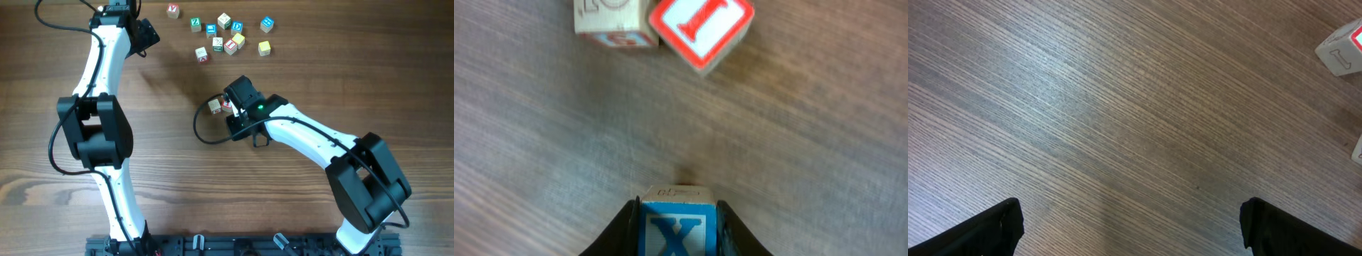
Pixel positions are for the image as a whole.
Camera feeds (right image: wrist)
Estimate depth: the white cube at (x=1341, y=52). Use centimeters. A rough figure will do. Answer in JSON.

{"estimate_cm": 17}

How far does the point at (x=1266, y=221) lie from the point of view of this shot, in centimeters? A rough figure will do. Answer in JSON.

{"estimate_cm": 8}

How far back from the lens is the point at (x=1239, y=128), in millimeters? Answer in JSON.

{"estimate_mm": 195}

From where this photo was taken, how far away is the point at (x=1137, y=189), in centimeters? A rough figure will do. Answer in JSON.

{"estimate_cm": 19}

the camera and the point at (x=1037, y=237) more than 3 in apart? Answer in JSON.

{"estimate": true}

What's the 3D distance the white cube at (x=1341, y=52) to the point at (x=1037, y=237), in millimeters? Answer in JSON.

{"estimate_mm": 281}

